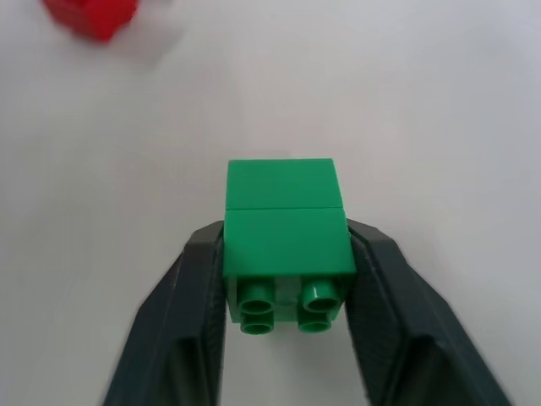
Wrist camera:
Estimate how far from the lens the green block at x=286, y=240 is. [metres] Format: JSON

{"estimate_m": 0.08}

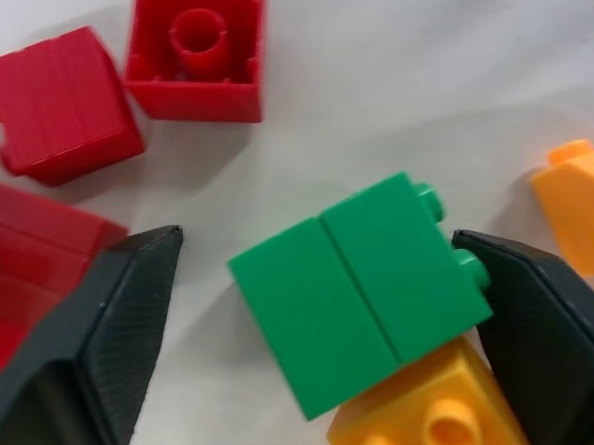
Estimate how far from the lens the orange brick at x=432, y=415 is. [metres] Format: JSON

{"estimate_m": 0.07}

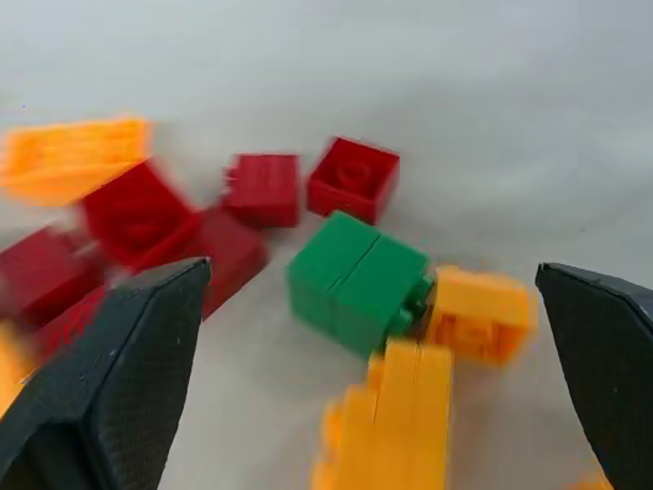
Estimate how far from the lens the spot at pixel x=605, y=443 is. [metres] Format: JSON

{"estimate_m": 0.08}

